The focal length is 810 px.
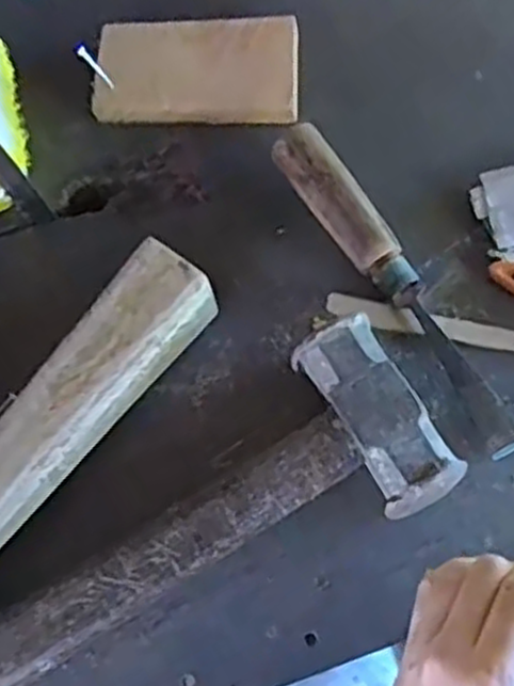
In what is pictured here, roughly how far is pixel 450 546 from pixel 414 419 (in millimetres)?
77

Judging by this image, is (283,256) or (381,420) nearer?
(381,420)

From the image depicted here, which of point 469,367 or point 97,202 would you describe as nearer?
point 469,367

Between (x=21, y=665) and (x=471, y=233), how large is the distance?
0.36m

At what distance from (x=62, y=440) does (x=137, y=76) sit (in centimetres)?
26.1

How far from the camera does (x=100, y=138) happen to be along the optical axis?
56.2 cm

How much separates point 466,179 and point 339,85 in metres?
0.11

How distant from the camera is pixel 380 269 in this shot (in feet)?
1.59

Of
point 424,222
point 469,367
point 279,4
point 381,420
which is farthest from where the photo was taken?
point 279,4

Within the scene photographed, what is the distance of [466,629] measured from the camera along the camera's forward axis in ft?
1.06

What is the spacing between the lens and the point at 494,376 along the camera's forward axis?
0.47m

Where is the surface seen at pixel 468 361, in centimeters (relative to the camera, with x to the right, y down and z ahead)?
(12.5, 1.1, 46.9)

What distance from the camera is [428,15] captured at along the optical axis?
0.57m

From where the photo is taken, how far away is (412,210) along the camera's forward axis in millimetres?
517

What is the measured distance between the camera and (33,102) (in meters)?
0.57

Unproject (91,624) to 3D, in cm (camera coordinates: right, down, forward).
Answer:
(-8.5, 14.5, 41.4)

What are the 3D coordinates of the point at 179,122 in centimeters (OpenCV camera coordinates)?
(-5.0, -14.5, 55.3)

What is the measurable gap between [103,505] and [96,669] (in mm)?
90

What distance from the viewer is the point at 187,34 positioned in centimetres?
56.7

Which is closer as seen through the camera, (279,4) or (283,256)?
(283,256)

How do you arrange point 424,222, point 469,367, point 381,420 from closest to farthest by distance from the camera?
point 381,420
point 469,367
point 424,222

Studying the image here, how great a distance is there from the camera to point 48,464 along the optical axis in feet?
1.42

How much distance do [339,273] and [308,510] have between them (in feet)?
0.48
